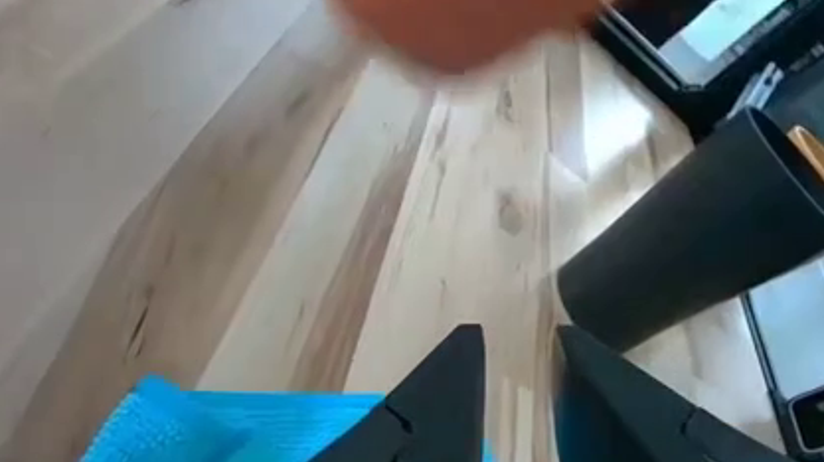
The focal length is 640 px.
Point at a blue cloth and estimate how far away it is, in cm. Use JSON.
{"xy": [176, 435], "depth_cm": 15.9}
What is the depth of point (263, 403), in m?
0.198
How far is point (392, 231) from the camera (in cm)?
29.2
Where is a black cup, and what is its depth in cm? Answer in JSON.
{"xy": [738, 218], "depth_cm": 28.7}
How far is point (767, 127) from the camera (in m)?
0.326
